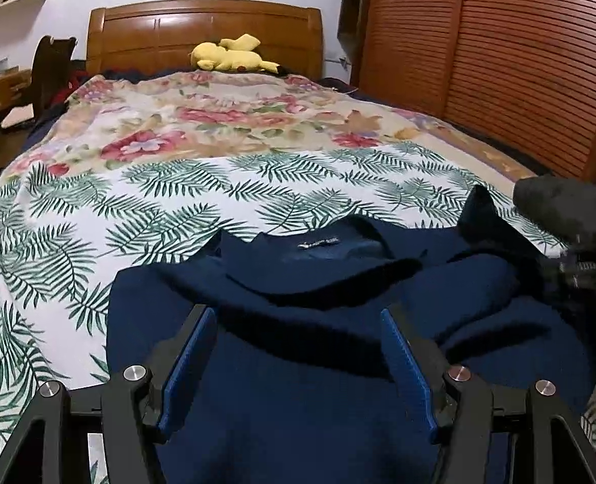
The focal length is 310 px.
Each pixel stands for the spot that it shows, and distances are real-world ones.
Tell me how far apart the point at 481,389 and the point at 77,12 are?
212.3 cm

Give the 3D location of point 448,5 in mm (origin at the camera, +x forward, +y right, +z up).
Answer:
(898, 594, 928)

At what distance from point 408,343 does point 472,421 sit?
0.115ft

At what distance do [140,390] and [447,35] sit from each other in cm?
138.0

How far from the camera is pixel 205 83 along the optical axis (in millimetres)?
1267

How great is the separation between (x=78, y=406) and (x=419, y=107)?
1.42 m

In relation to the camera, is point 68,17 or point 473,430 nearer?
point 473,430

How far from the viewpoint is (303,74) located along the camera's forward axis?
173.8 centimetres

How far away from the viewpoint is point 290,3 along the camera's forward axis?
1.47 metres

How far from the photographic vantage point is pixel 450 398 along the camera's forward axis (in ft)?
0.23

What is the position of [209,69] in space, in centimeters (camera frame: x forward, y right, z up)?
(139.2, -45.0, 86.0)

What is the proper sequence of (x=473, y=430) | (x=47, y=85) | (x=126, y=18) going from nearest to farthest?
1. (x=473, y=430)
2. (x=47, y=85)
3. (x=126, y=18)

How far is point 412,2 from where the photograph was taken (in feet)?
3.44

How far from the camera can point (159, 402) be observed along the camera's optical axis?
0.07 meters

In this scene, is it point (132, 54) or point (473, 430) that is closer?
point (473, 430)

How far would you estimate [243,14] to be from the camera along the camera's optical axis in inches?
56.53

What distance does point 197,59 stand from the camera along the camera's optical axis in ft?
4.56
